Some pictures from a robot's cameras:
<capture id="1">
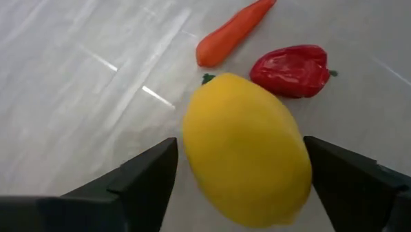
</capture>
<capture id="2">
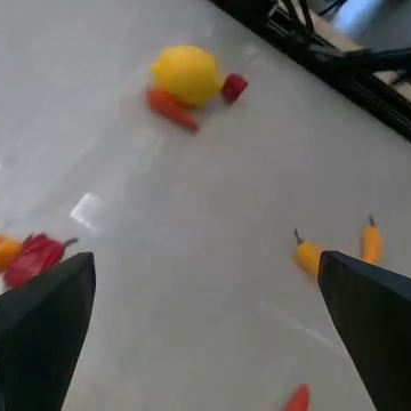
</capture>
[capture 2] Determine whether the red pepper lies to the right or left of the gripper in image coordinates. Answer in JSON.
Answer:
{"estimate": "left"}
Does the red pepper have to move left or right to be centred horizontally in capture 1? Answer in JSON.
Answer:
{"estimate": "left"}
